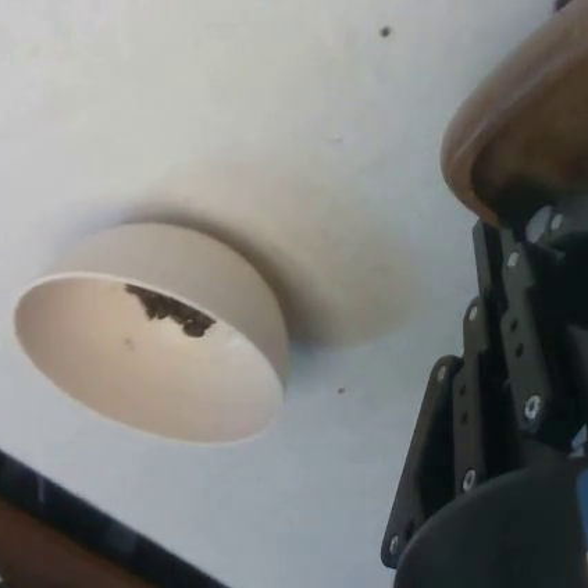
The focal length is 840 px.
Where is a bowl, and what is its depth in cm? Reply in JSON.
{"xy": [153, 337], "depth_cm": 41.8}
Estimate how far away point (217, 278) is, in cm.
33.5
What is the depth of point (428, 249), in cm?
35.2
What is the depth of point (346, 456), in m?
0.51
